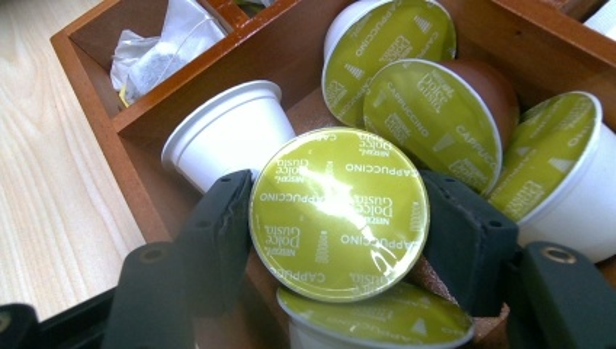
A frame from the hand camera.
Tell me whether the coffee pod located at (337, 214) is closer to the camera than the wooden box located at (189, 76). yes
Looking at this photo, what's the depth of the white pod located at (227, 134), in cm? Relative to the camera, the white pod located at (227, 134) sits at a depth of 10.5 cm.
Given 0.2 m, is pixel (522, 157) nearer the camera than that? yes
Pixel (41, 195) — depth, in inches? The distance between the lens and pixel (41, 195) is 6.7 in.
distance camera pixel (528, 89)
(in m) From where the picture was taken, pixel (528, 89) is about 0.105 m away.
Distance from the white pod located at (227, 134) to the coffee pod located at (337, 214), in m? The distance separating the coffee pod located at (337, 214) and the white pod located at (227, 134) is roughly 0.049 m.
